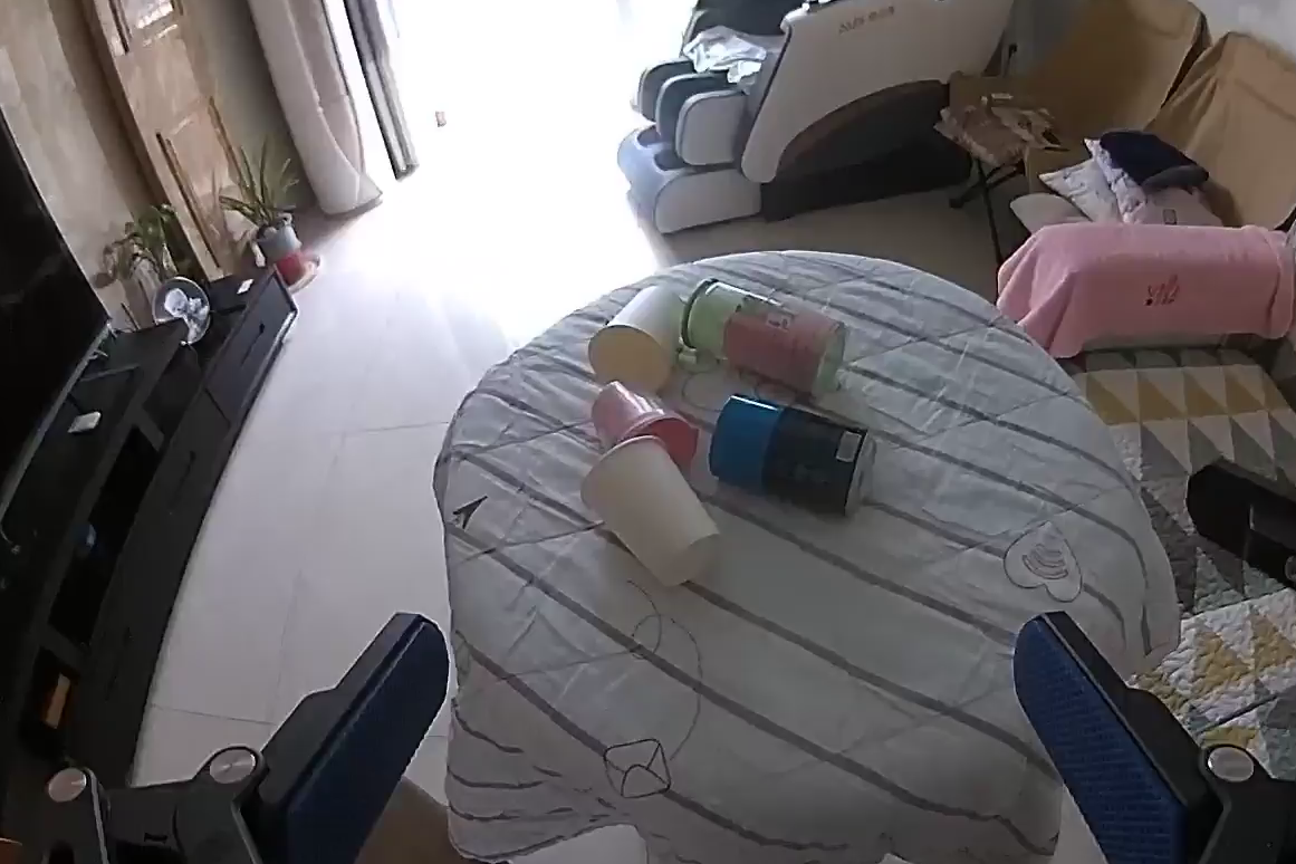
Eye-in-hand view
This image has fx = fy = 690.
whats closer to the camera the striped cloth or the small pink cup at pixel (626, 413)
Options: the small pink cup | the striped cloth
the striped cloth
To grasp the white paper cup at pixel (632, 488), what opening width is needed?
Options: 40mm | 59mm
59mm
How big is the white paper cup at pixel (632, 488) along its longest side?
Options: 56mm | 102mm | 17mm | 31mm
102mm
